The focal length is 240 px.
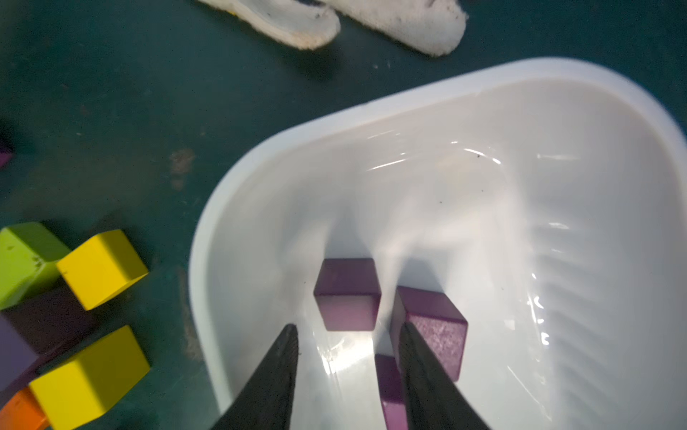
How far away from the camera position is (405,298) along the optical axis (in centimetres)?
12.4

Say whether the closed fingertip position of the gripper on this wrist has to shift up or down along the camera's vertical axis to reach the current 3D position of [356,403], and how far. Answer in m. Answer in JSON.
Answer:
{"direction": "down", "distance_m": 0.060}

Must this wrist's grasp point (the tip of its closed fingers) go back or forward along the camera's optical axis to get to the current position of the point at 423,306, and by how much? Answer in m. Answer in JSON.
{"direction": "forward", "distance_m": 0.022}

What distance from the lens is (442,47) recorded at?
128mm

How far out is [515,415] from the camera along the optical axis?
5.68 inches

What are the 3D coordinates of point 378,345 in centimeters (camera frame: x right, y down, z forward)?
(2.0, 7.8, 14.0)

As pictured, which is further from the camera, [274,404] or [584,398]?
[584,398]

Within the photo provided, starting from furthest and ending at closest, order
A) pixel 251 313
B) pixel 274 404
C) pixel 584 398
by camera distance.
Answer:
pixel 584 398, pixel 251 313, pixel 274 404

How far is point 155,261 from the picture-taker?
0.143 metres

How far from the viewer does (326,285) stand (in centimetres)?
10.8

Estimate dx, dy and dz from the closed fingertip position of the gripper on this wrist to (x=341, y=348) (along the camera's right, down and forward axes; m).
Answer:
(-0.002, 0.028, 0.045)

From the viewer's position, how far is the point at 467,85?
70mm

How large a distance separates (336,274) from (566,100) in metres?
0.109

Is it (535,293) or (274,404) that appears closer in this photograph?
(274,404)

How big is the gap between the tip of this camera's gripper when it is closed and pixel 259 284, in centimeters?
4.4

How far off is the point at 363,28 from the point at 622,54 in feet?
0.461

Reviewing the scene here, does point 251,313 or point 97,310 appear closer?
point 251,313

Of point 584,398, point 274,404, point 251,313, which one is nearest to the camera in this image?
point 274,404

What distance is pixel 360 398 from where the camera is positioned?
0.466 ft

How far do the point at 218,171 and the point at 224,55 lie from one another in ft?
0.196

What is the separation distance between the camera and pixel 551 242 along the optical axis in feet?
0.419

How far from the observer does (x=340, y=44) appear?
132 mm

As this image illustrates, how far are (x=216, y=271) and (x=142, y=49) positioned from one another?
134 millimetres

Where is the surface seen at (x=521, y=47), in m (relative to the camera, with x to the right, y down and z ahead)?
(0.096, -0.078, 0.130)

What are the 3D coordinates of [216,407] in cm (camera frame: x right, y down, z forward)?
(-7.9, 11.8, 14.9)

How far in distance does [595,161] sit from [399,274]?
95mm

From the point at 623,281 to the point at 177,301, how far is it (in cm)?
22.1
